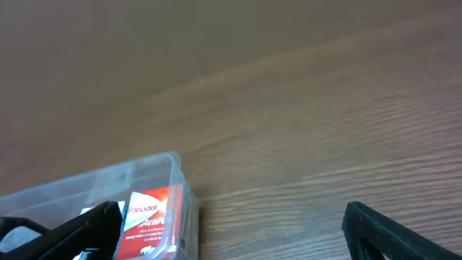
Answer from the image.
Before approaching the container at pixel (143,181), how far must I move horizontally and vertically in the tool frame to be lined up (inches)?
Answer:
left 5 in and down 5 in
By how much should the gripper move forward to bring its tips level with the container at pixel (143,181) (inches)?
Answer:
8 in
